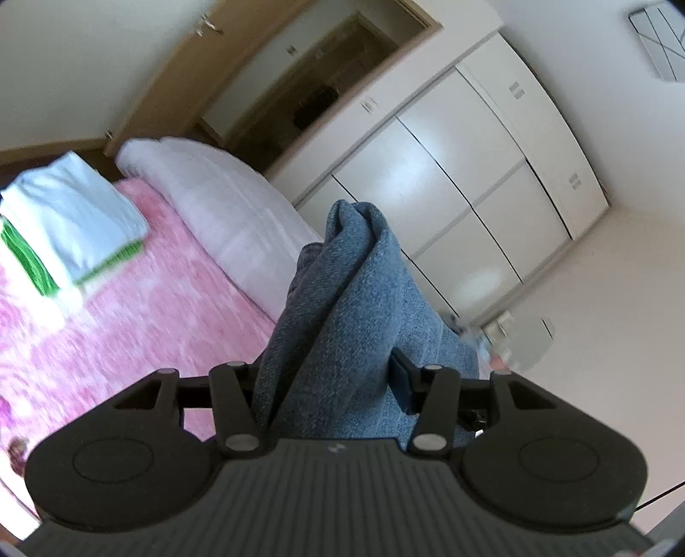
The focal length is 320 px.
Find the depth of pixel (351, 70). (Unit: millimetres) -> 2559
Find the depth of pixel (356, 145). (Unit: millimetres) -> 2009
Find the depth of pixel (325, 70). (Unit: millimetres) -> 2566
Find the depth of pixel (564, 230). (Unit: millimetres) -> 2137
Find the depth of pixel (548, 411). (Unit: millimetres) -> 64
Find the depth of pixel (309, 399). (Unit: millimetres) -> 95
